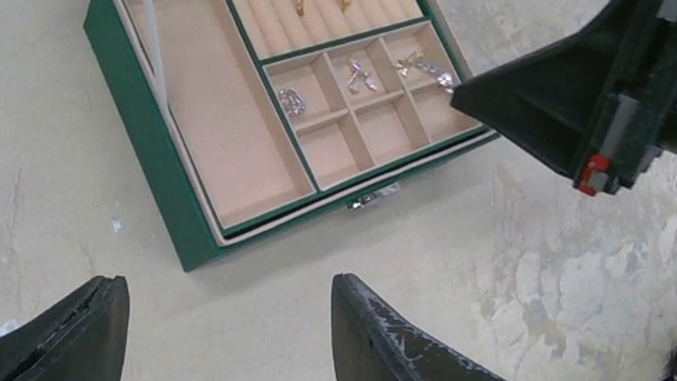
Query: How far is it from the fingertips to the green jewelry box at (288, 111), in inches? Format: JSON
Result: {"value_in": 9.8}
